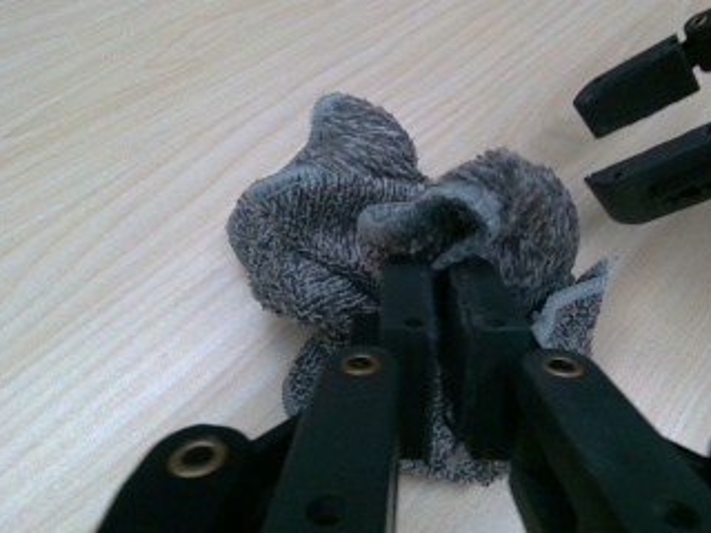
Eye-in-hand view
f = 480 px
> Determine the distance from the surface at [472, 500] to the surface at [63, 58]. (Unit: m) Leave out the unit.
0.287
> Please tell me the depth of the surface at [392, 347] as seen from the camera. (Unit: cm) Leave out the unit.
8.1
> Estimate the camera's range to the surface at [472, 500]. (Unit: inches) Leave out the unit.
6.2
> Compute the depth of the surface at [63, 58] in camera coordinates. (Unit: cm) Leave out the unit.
26.3
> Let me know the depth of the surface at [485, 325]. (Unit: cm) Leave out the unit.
8.0
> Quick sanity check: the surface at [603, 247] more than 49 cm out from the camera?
no
